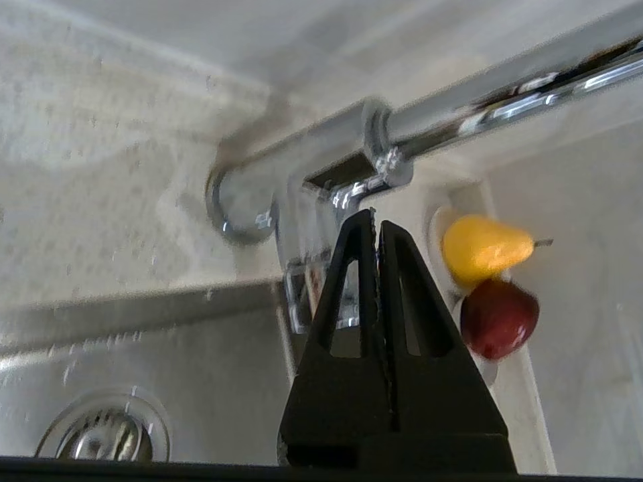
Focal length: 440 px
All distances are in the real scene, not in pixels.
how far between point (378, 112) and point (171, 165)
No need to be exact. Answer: Roughly 12 centimetres in a straight line.
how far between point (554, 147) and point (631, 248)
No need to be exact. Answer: Roughly 15 centimetres in a straight line.
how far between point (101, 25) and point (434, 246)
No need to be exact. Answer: Roughly 41 centimetres in a straight line.
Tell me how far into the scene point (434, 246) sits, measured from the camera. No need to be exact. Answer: 51 centimetres from the camera.
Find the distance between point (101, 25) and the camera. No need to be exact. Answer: Roughly 18 centimetres from the viewpoint.
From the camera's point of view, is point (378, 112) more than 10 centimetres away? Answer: yes
